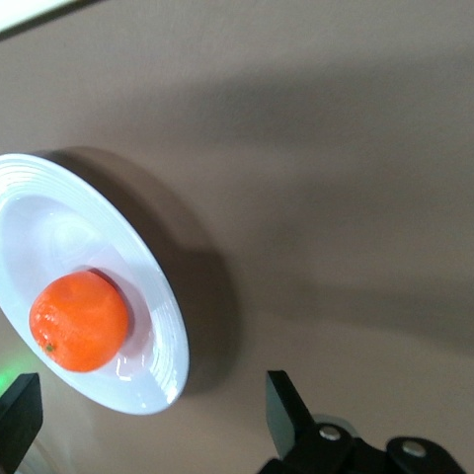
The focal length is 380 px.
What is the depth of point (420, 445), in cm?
9.5
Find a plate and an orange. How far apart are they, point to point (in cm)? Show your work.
Plate: pixel (42, 226), depth ≈ 29.8 cm
Orange: pixel (77, 318), depth ≈ 26.0 cm
Difference in the image plane ≈ 7.4 cm
Depth difference = 29.8 - 26.0 = 3.8 cm
Distance = sqrt(difference in the image plane^2 + depth difference^2) = sqrt(7.4^2 + 3.8^2) = 8.3 cm
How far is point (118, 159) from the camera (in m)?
0.24
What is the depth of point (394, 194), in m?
0.16
